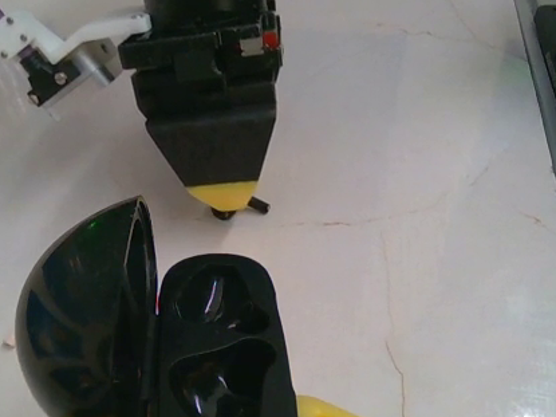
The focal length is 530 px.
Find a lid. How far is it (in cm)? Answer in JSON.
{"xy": [87, 306], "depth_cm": 6.8}
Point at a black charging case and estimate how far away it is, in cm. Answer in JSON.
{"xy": [117, 357], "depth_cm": 6.6}
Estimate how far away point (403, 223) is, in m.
0.288
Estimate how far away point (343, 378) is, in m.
0.227
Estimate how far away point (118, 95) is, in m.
0.405
